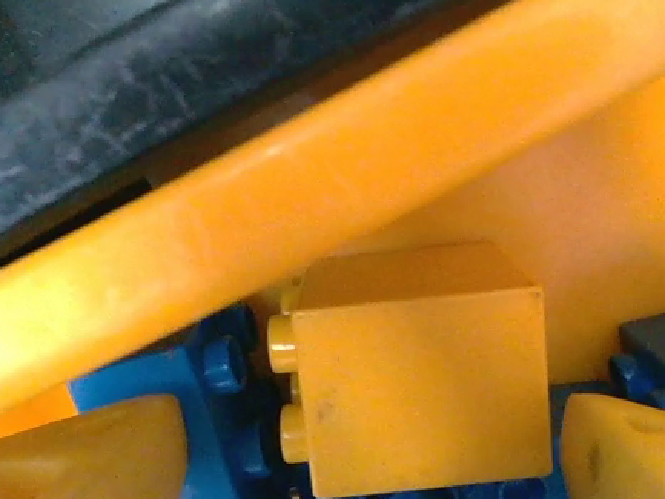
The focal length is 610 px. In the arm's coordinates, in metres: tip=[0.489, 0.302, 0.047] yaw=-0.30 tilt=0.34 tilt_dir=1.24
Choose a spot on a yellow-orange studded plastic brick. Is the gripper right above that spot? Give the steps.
Yellow-orange studded plastic brick: pixel (412, 347)
Spot straight below the gripper: (374, 425)
Error right in the picture ≈ 0.006 m
Error up in the picture ≈ 0.015 m
Picture right, in the arm's axes = (cos(yaw), sin(yaw)) = (cos(-0.30), sin(-0.30)) = (0.955, -0.296)
Picture up, in the arm's axes = (-sin(yaw), cos(yaw)) = (0.296, 0.955)
Move = error right · picture right + error up · picture up = 0.006 · (0.955, -0.296) + 0.015 · (0.296, 0.955) = (0.010, 0.013) m
Target = tip + move = (0.489, 0.302) + (0.010, 0.013) = (0.499, 0.315) m
Length of the move = √(0.010² + 0.013²) = 0.016 m
Lined up (within 0.02 m)? 0.016 < 0.02, so yes
